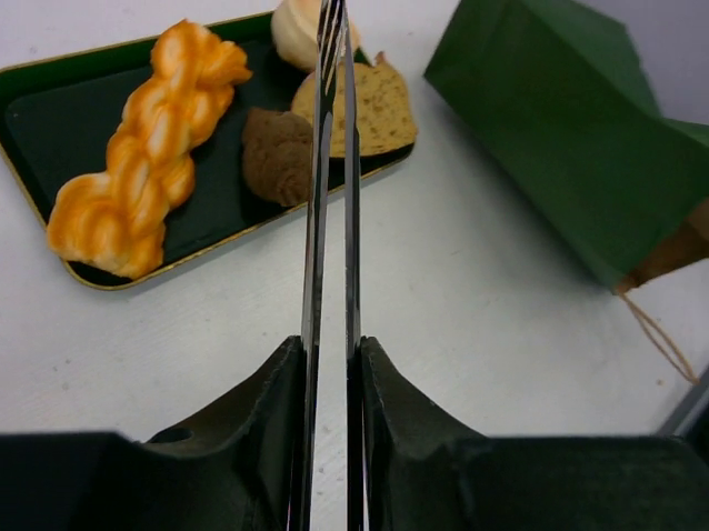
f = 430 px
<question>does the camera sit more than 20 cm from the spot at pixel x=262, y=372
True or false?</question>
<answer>false</answer>
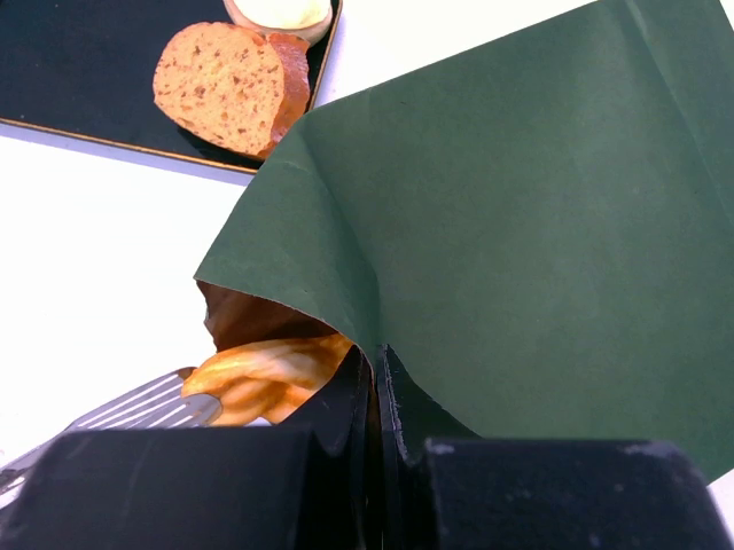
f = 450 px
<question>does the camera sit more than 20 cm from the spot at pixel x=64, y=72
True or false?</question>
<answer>true</answer>
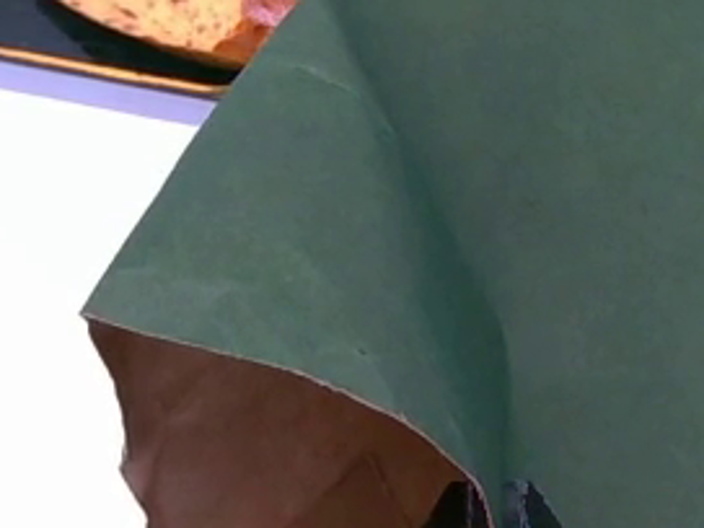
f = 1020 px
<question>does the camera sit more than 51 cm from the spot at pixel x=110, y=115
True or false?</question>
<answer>false</answer>
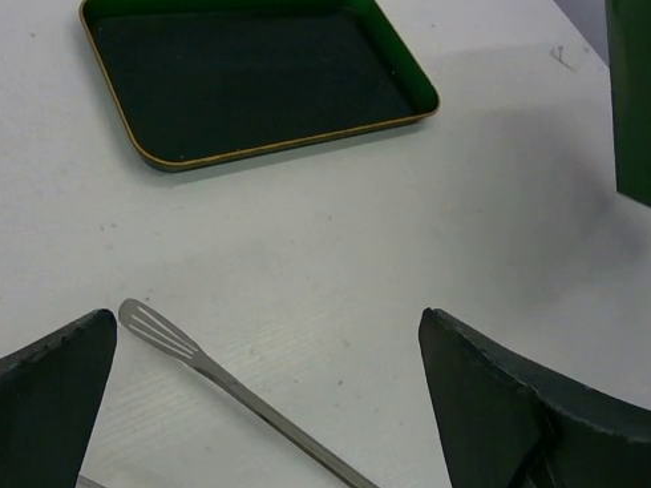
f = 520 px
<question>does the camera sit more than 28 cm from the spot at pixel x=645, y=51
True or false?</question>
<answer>true</answer>
